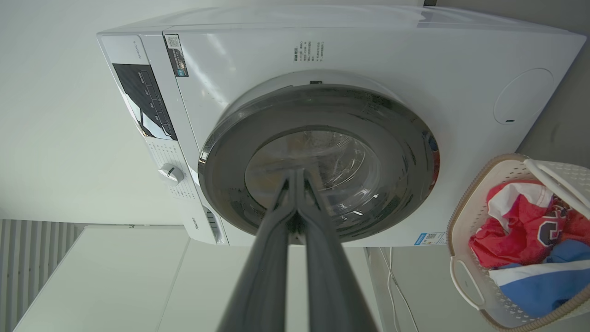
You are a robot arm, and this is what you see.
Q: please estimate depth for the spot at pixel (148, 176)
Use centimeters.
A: 131.9 centimetres.
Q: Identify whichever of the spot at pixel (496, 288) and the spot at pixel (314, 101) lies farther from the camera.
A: The spot at pixel (496, 288).
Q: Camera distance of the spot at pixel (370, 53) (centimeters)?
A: 35.9 centimetres.
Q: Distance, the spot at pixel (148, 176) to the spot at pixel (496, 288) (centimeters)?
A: 155.1 centimetres.
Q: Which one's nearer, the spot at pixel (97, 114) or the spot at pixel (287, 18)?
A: The spot at pixel (287, 18).
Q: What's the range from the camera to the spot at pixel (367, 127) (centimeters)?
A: 37.8 centimetres.
